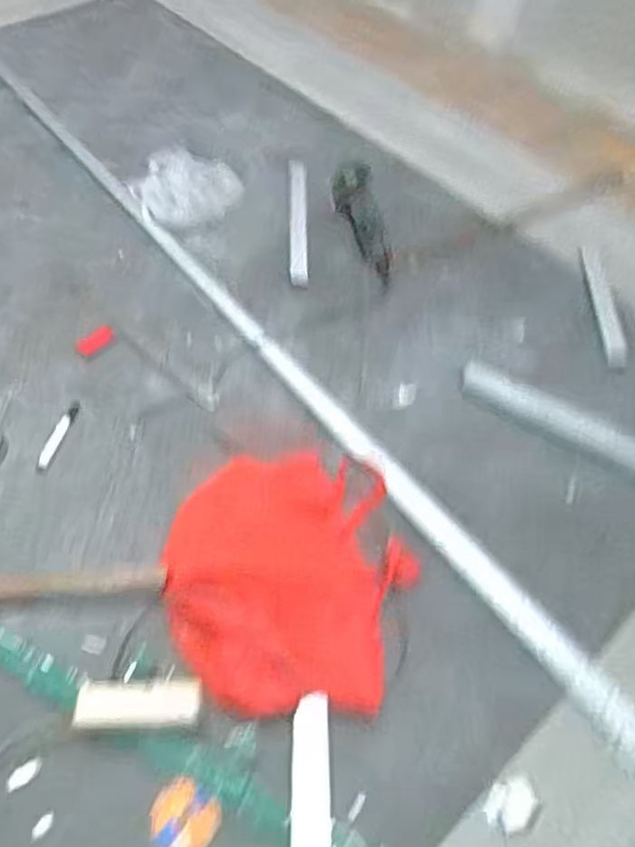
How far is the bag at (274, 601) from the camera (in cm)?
97.3
